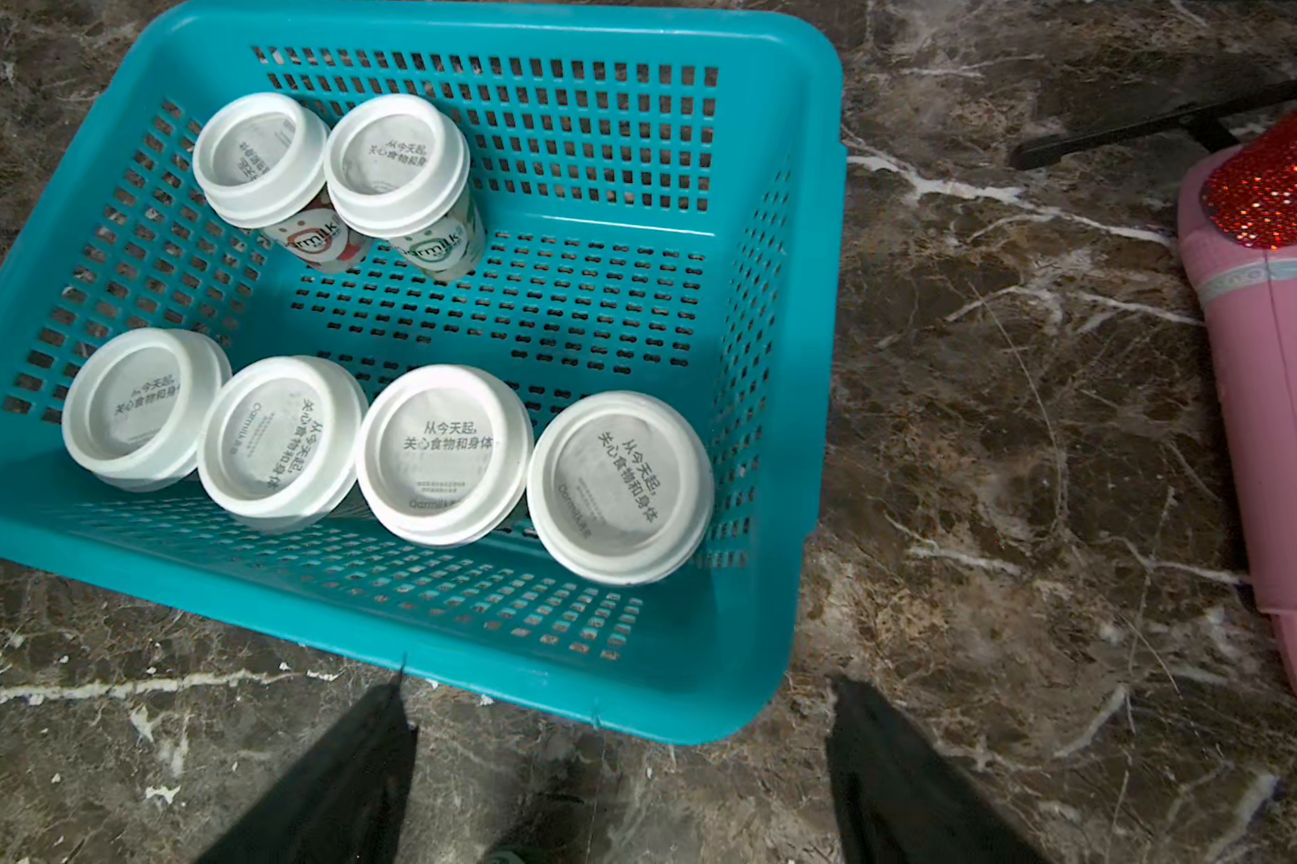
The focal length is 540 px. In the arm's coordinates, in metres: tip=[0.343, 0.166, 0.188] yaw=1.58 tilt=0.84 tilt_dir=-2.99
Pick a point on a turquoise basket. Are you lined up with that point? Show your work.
Turquoise basket: at (499, 22)
Spot straight below the gripper: (653, 666)
Error right in the image ≈ -0.067 m
Error up in the image ≈ 0.255 m
Image right, in the arm's axes = (cos(yaw), sin(yaw)) = (cos(1.58), sin(1.58)) = (-0.009, 1.000)
Image up, in the arm's axes = (-sin(yaw), cos(yaw)) = (-1.000, -0.009)
Move = error right × image right + error up × image up = -0.067 × (-0.009, 1.000) + 0.255 × (-1.000, -0.009) = (-0.254, -0.069) m
New position = tip + move = (0.343, 0.166) + (-0.254, -0.069) = (0.089, 0.097) m
Distance to move = √((-0.254)² + (-0.069)²) = 0.263 m
Lined up (within 0.02 m)? 0.263 ≥ 0.02, so no
